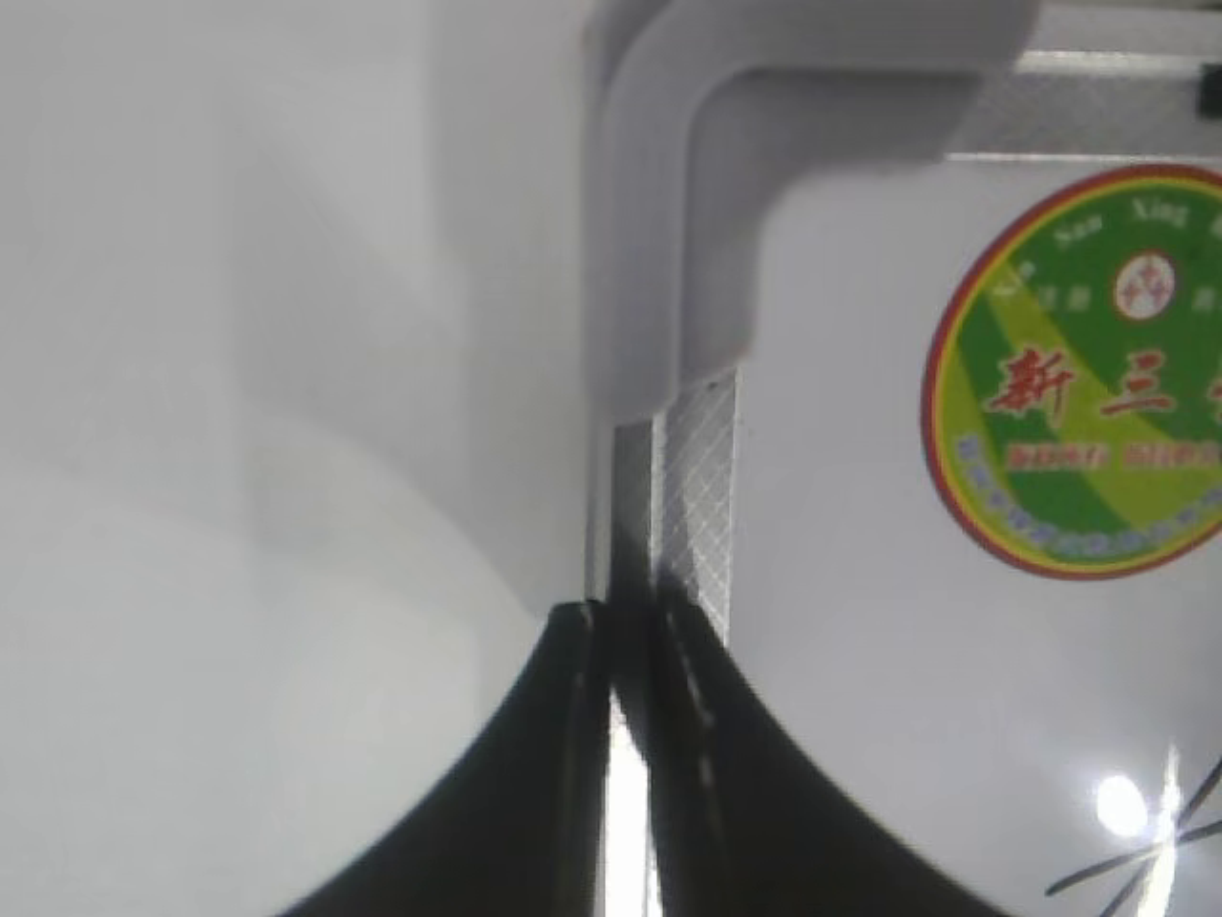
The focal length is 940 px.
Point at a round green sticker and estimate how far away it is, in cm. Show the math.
Pixel: (1075, 371)
Edges: (1073, 186), (1073, 577)
Apparent size = 577 - 186 = 391 px
Real size: about 5.3 cm
Distance from the camera = focal length * real size / apparent size = 940 * 5.3 / 391 = 12.7 cm
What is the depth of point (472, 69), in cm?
10.6
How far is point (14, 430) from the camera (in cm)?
11.0
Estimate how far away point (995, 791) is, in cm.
14.2
